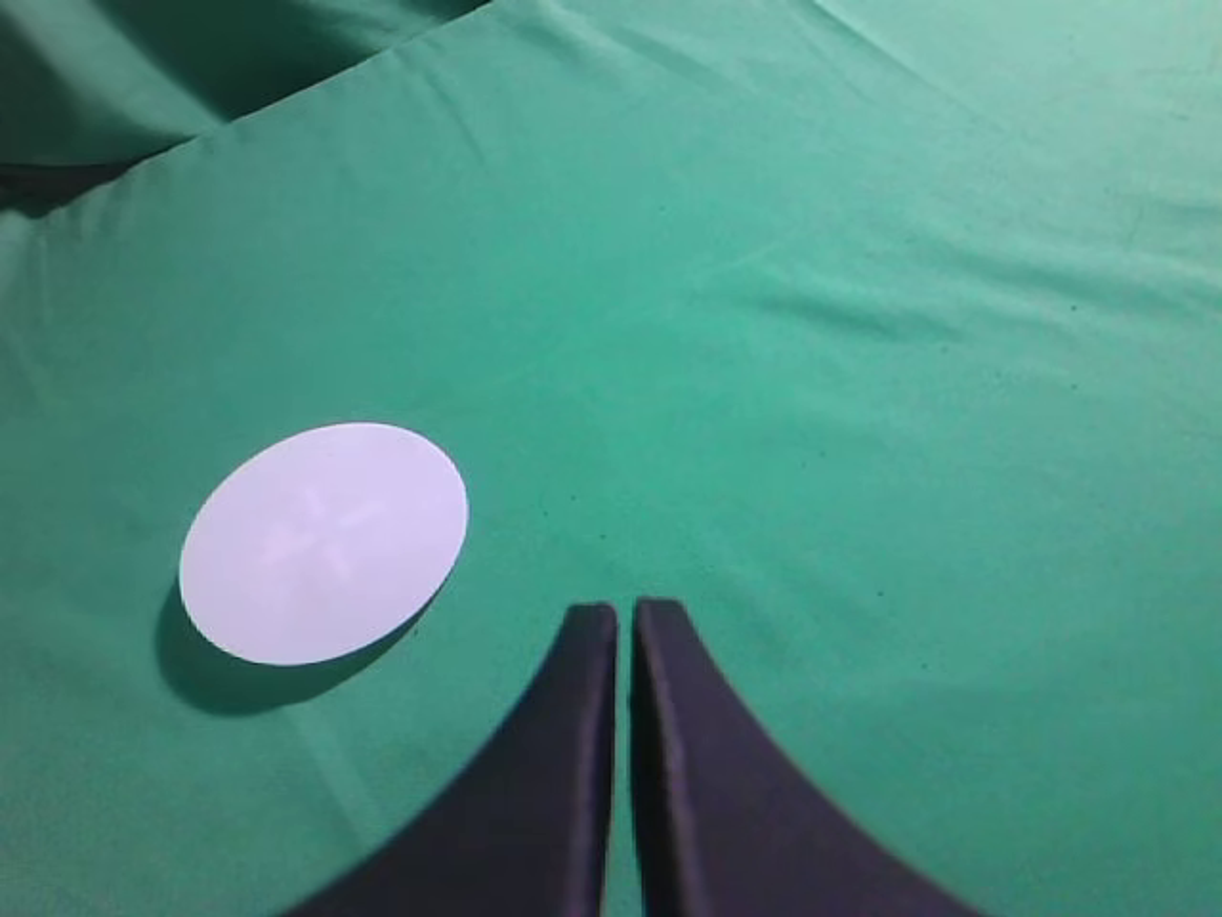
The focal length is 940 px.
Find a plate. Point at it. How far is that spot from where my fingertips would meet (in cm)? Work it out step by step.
Where the fingertips would meet: at (628, 673), depth ≈ 12.0 cm
Plate: at (321, 545), depth ≈ 38.7 cm
Ahead = object depth - fingertip depth = 38.7 - 12.0 = 26.7 cm
Right of the fingertips ≈ -12.1 cm
Down from the fingertips ≈ 1.7 cm
Straight-line distance = √(ahead² + right² + down²) = √(26.7² + (-12.1)² + 1.7²) = 29.4 cm
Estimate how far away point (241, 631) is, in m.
0.36
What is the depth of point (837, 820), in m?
0.07
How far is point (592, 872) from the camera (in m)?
0.07
